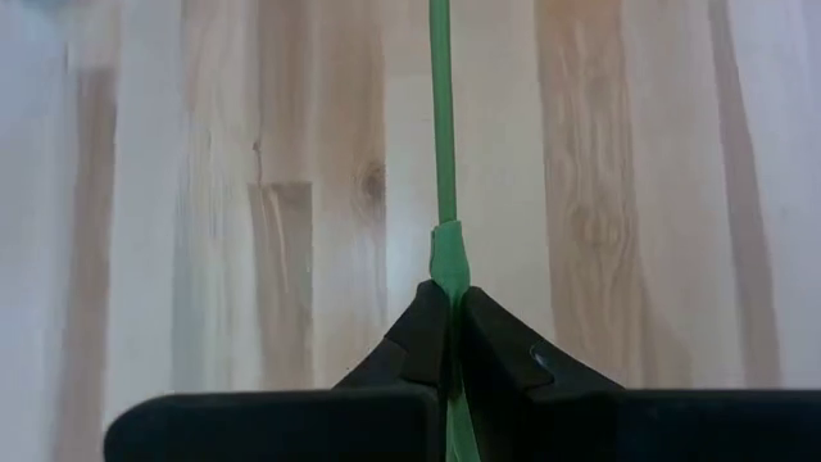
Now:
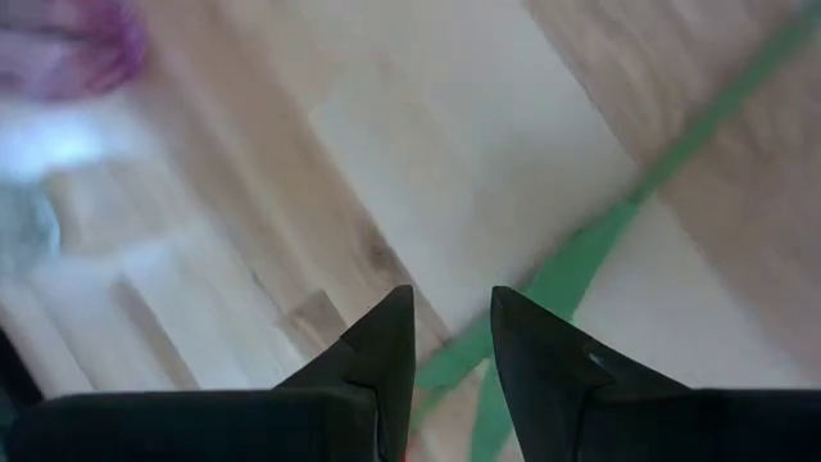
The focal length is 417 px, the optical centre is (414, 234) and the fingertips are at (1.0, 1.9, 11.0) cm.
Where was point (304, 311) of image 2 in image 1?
[282, 188]
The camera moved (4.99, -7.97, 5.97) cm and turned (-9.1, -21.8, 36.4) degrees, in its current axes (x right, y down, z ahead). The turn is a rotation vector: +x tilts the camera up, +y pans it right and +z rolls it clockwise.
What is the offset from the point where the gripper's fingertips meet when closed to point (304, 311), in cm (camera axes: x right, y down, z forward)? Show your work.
Match in image 1: (282, 188)
Lens distortion: small
Without the rotation = (282, 188) rotated by (9.1, 21.8, -36.4) degrees = (413, 164)
Shift in y = 164 - 311 = -147 px
Pixels from centre = 164 - 234 = -70 px
Depth = (focal length * move down - pixels from centre * move ahead) / shift = (417 * (-7.97) - (-70) * 5.97) / (-147) = (-3323.49 - (-417.9)) / (-147) = -2905.59 / (-147) = 19.8 cm
Right of the camera = (x - centre x) * depth / focal length = (304 - 414) * 19.8 / 417 = -5.2 cm
Down from the camera = (y - centre y) * depth / focal length = (311 - 234) * 19.8 / 417 = 3.7 cm
Offset = (right, down, depth) - fingertips = (-5.2, 3.7, 19.8) - (1.0, 1.9, 11.0) = (-6.2, 1.8, 8.8) cm
Between the fingers? no
